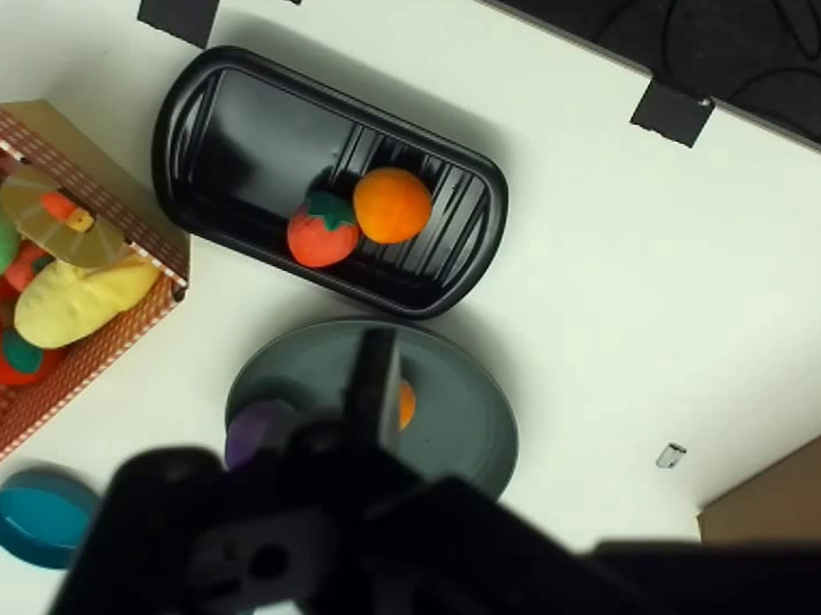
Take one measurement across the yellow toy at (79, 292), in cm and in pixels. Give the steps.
Actual span: about 10.6 cm
Edges: (18, 333), (136, 255)
Span in pixels = sqrt((136 - 18)^2 + (333 - 255)^2) = 141 px
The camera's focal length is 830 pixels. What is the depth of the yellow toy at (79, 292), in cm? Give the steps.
Distance from the camera = focal length * actual span / span in pixels = 830 * 10.6 / 141 = 62.4 cm
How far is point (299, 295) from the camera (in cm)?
68.0
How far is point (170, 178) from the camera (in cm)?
60.2
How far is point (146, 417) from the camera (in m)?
0.76
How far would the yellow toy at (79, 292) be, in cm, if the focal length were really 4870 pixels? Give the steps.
Distance from the camera = focal length * actual span / span in pixels = 4870 * 10.6 / 141 = 366.1 cm
